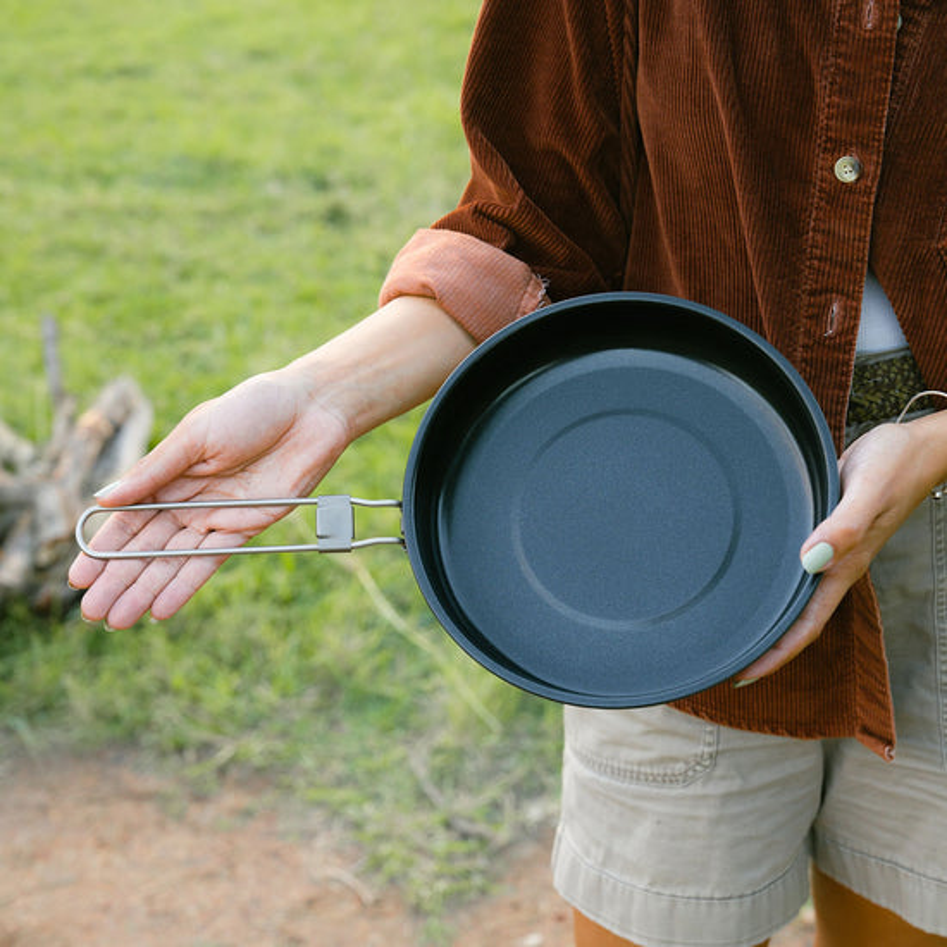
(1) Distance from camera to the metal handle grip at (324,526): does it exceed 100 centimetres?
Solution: No
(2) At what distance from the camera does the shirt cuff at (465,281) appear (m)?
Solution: 0.831 metres
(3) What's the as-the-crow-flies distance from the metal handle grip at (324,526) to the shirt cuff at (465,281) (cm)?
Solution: 14.2 centimetres
